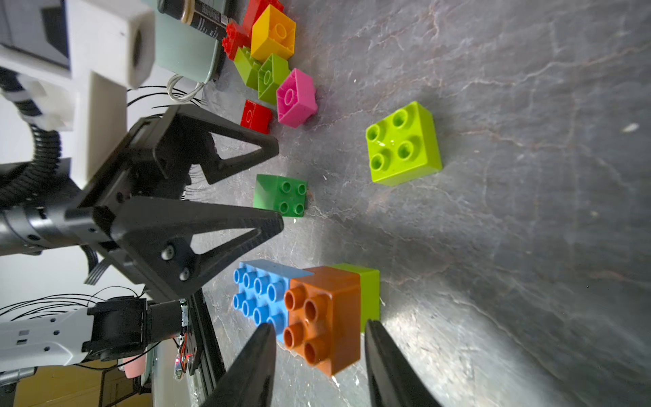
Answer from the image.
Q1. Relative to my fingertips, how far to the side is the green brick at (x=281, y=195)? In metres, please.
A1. Left 0.033 metres

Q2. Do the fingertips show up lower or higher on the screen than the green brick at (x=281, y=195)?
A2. Lower

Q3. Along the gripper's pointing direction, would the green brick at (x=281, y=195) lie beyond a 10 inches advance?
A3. Nope

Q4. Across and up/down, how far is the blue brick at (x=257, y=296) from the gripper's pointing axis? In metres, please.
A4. Left 0.038 metres, then down 0.022 metres

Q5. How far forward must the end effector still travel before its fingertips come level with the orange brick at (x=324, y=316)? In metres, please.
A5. About 0.007 metres

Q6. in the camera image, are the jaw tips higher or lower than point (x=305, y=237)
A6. Lower

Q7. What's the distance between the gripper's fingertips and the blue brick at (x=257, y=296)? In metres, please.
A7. About 0.058 metres

